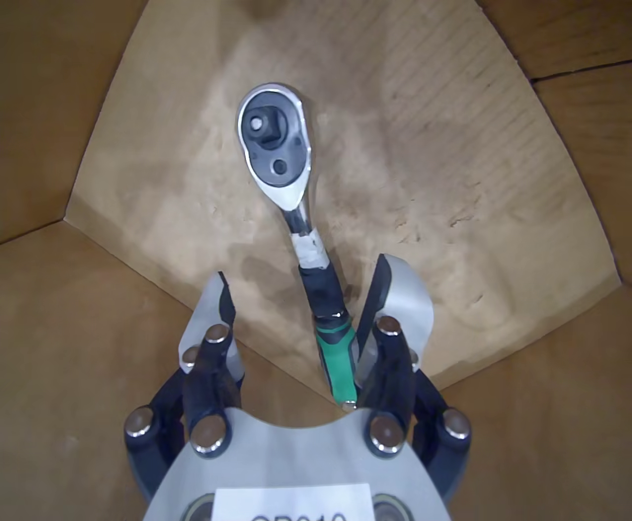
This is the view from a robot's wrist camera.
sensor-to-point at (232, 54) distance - 10.5cm
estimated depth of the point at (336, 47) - 10.0cm
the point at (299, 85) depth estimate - 10.8cm
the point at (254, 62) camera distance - 10.6cm
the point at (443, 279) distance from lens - 14.5cm
